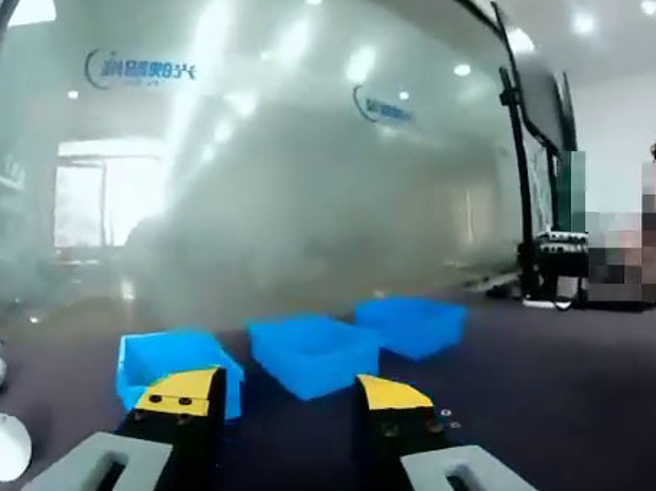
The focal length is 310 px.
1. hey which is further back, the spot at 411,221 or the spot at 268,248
the spot at 411,221
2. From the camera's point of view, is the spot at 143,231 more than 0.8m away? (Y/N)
N
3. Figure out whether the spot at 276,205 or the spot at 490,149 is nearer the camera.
the spot at 276,205
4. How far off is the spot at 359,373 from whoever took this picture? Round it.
0.33m
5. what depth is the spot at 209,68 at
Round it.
0.52m
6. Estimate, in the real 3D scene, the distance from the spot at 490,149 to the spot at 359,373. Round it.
1.25m
